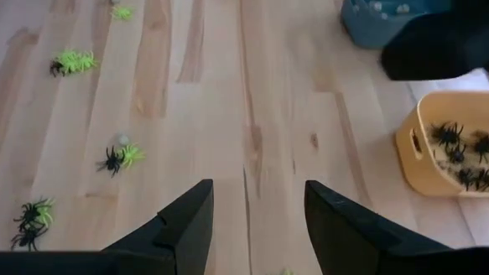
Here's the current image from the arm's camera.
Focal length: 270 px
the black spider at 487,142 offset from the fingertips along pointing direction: 20.1 centimeters.
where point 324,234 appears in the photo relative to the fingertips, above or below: Below.
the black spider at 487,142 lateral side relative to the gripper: Right.
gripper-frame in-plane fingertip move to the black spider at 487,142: Right 27.8 centimeters and down 4.7 centimeters.
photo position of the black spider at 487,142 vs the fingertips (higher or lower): Higher.
